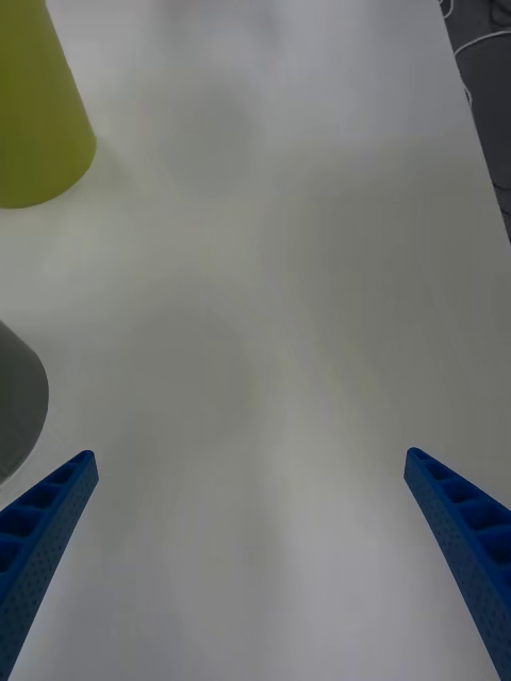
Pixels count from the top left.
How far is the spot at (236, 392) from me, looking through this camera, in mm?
368 millimeters

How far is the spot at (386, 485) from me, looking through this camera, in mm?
331 millimeters

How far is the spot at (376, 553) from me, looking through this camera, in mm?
313 millimeters

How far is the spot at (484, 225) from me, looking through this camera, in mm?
419 millimeters

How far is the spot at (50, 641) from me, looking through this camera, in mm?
303 millimeters

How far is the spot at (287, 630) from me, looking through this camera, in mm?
297 millimeters

